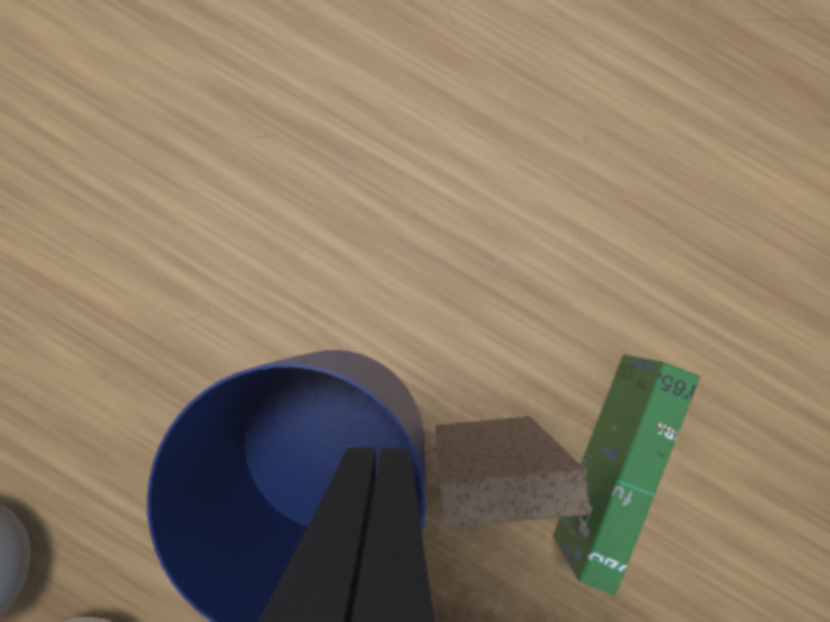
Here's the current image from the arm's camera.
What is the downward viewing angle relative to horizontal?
Approx. 89°.
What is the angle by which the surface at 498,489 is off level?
Approx. 1°.
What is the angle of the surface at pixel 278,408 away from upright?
Approx. 90°.
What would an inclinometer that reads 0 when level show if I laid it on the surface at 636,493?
Approx. 0°.
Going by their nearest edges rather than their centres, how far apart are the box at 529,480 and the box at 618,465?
Approx. 23 millimetres.
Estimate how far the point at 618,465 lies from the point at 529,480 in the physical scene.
Approx. 73 millimetres.
